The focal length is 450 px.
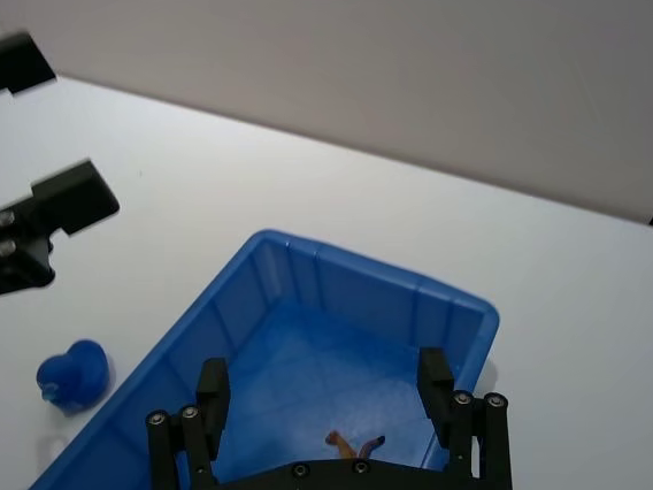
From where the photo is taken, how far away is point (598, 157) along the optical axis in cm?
40.3

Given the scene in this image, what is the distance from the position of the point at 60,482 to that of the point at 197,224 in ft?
0.905

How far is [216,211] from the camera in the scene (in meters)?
0.476

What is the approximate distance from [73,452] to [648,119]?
46.0 centimetres

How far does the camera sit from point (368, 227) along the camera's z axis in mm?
438

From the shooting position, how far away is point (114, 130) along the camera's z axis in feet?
2.001

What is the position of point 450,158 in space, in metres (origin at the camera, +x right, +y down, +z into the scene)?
(0.130, -0.092, 0.484)

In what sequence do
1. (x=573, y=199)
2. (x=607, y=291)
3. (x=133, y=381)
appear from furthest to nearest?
1. (x=573, y=199)
2. (x=607, y=291)
3. (x=133, y=381)

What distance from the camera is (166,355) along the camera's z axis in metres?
0.275

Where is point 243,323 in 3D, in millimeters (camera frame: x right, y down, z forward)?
(-64, 60, 343)

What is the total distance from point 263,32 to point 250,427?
0.413m

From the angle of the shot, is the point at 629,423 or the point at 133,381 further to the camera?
the point at 629,423

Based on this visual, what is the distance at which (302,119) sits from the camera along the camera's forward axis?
1.820 feet

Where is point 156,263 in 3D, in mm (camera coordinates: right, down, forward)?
(-163, 18, 429)

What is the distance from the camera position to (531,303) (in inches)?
14.27

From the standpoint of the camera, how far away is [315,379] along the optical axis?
1.075 feet

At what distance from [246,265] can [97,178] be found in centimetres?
19.9

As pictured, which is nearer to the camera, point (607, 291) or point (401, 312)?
point (401, 312)

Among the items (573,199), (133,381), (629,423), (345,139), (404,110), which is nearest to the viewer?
(133,381)

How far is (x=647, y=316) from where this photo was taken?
1.134ft

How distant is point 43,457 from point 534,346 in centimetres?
36.2

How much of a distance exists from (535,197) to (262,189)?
0.279 m

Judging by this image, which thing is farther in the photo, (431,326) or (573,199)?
(573,199)
